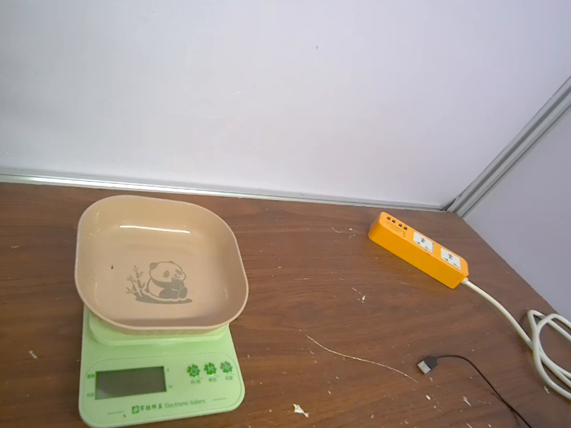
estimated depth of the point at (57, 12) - 31.5 cm
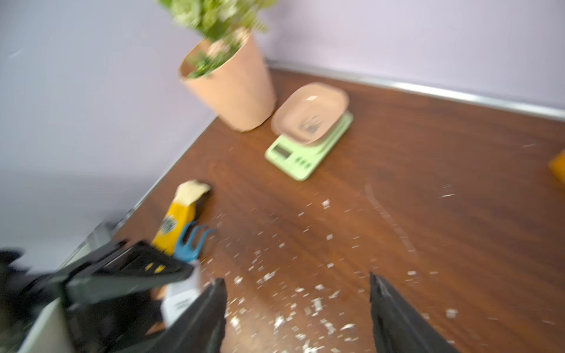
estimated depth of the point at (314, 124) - 44.8 cm
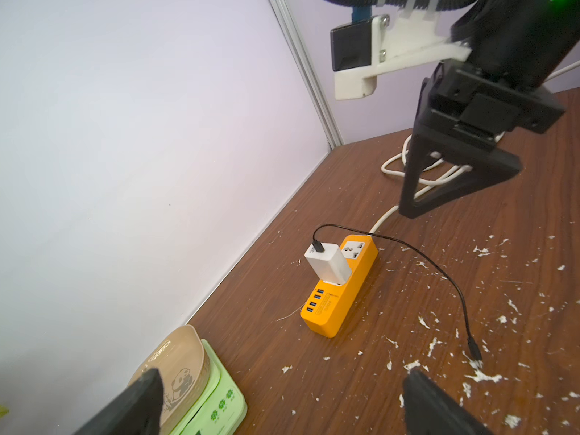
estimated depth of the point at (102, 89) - 45.0 cm
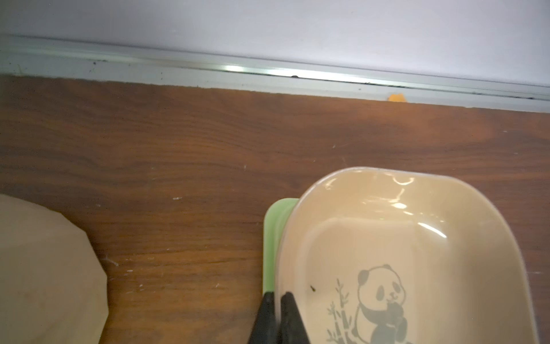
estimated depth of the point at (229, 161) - 17.4 cm
